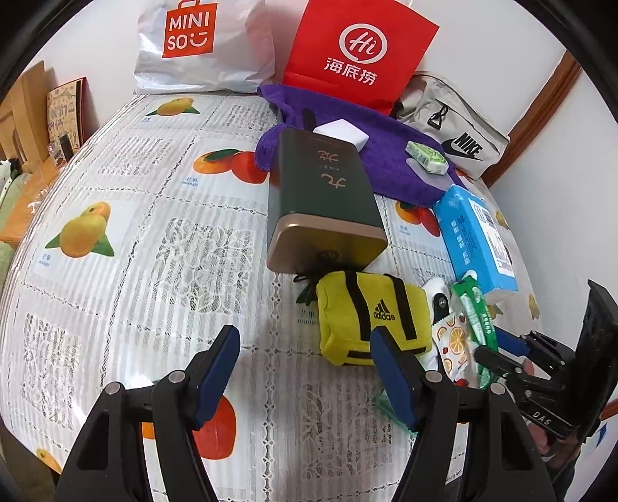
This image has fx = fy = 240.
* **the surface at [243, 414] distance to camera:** 133 mm
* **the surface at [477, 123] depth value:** 367 mm
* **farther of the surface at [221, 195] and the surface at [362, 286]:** the surface at [221, 195]
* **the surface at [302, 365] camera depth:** 162 mm
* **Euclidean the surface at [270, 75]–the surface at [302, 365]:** 461 mm
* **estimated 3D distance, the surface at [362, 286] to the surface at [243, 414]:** 127 mm
